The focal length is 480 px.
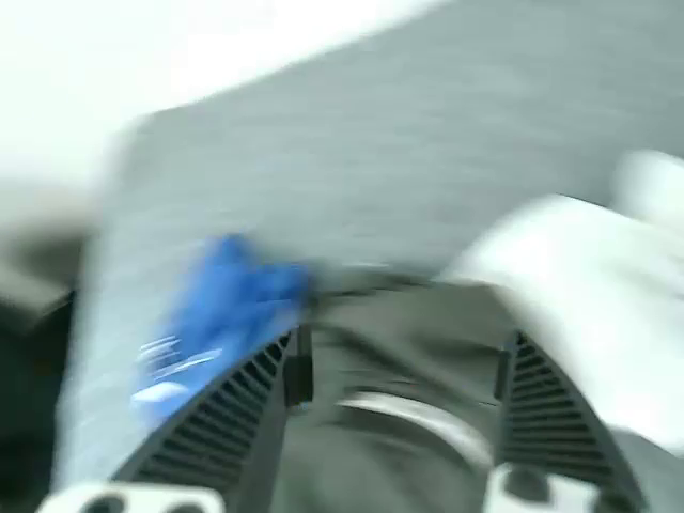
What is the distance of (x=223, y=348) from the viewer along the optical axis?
0.29 meters

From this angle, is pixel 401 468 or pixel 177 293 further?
pixel 177 293

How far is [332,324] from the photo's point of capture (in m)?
0.27

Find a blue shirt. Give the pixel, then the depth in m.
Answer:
(219, 305), 0.324 m

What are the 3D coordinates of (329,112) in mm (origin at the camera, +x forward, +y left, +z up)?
(423, 9, 128)

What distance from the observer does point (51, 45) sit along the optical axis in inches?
18.17

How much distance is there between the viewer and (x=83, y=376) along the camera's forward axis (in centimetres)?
45.4

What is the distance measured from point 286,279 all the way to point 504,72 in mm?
226

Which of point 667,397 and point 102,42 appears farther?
point 102,42

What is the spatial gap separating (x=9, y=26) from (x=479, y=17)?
0.42 metres

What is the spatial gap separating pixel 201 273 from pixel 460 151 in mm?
215

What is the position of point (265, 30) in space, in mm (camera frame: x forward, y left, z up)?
(460, 71, 216)

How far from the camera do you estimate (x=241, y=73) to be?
0.48 m

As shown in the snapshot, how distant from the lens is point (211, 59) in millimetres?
490

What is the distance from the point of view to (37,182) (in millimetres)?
674

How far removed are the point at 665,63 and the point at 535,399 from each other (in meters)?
0.32

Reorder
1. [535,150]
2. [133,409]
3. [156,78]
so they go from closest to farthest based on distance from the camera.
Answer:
[535,150] → [133,409] → [156,78]

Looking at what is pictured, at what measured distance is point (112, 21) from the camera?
44.2cm
